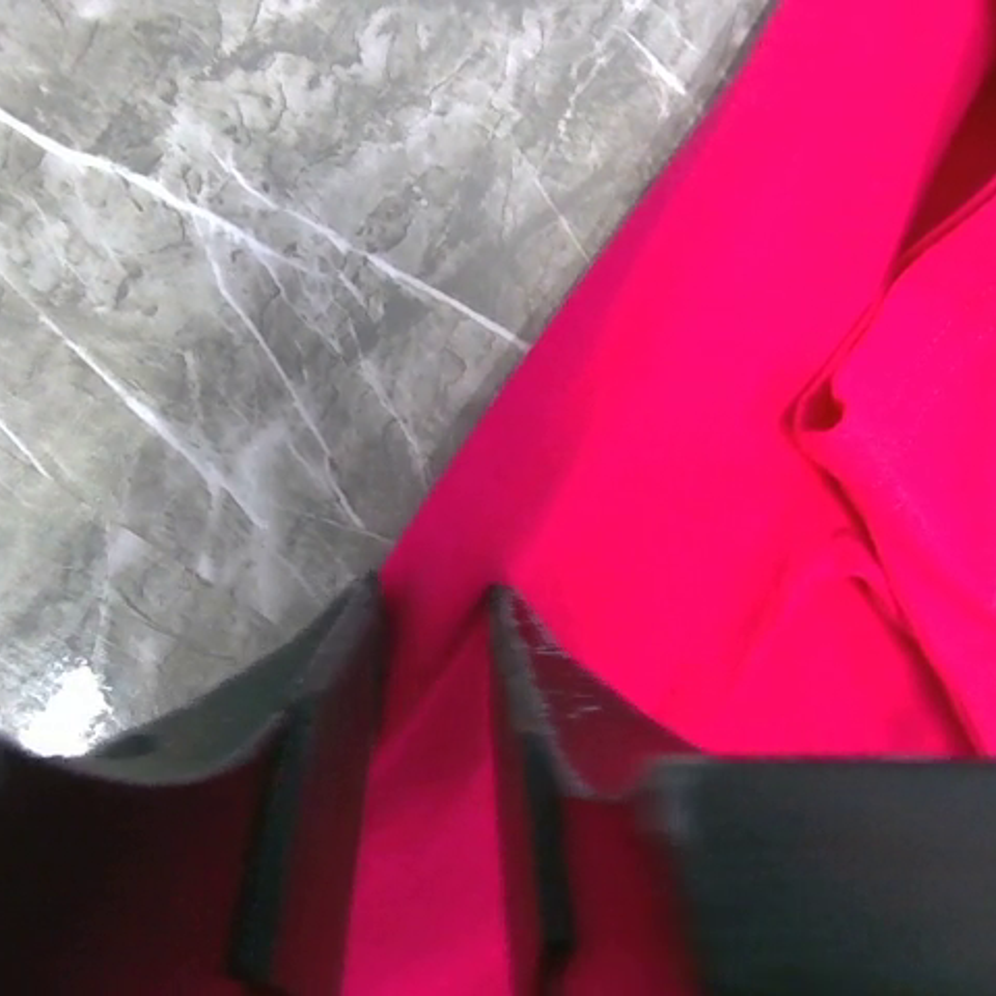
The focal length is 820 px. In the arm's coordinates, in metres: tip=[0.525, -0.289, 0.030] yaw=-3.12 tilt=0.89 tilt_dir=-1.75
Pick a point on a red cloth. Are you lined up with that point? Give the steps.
Red cloth: at (797, 476)
Where the gripper would land, going straight down: (430, 597)
Offset right in the picture ≈ 0.076 m
Offset up in the picture ≈ 0.023 m
Picture right, in the arm's axes = (cos(yaw), sin(yaw)) = (cos(-3.12), sin(-3.12)) = (-1.000, -0.022)
Picture up, in the arm's axes = (-sin(yaw), cos(yaw)) = (0.022, -1.000)
Move = offset right * picture right + offset up * picture up = 0.076 * (-1.000, -0.022) + 0.023 * (0.022, -1.000) = (-0.075, -0.025) m
New position = tip + move = (0.525, -0.289) + (-0.075, -0.025) = (0.450, -0.314) m
Distance to move = sqrt((-0.075)^2 + (-0.025)^2) = 0.079 m
Lined up (within 0.02 m)? 0.079 >= 0.02, so no
